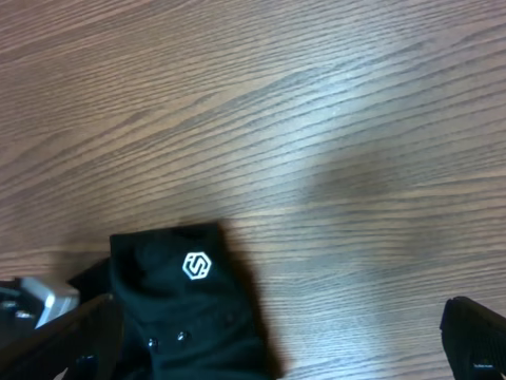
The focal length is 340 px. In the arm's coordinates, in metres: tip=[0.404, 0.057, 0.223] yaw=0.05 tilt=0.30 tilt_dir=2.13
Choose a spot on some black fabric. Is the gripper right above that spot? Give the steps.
Black fabric: at (194, 339)
Where the gripper would land: (319, 184)
Error right in the image ≈ -0.108 m
Error up in the image ≈ -0.137 m
Image right, in the arm's axes = (cos(yaw), sin(yaw)) = (cos(0.05), sin(0.05)) = (0.999, 0.050)
Image up, in the arm's axes = (-sin(yaw), cos(yaw)) = (-0.050, 0.999)
Move = error right × image right + error up × image up = -0.108 × (0.999, 0.050) + (-0.137) × (-0.050, 0.999) = (-0.101, -0.142) m
Goal = tip + move = (0.404, 0.057) + (-0.101, -0.142) = (0.303, -0.085) m
Length of the move = √((-0.101)² + (-0.142)²) = 0.174 m
Lined up (within 0.02 m)? 0.174 ≥ 0.02, so no
